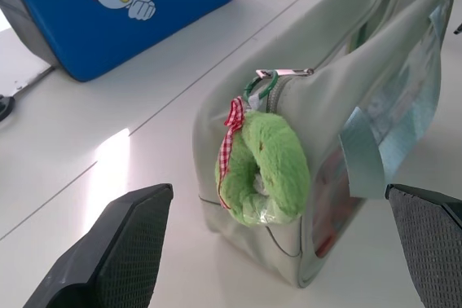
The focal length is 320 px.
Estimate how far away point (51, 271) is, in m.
0.061
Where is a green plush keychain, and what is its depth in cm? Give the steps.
Position in the image: (261, 150)
Opposite edges: (236, 99), (277, 223)
Size in pixels = sqrt((277 - 236)**2 + (223 - 99)**2) = 131 px
Physical size ~ 6.5 cm
Depth = focal length * physical size / size in pixels = 320 * 6.5 / 131 = 15.9 cm
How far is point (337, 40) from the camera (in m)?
0.217
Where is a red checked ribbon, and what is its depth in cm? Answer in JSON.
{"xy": [233, 122], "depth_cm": 16.0}
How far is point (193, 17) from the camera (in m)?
0.522
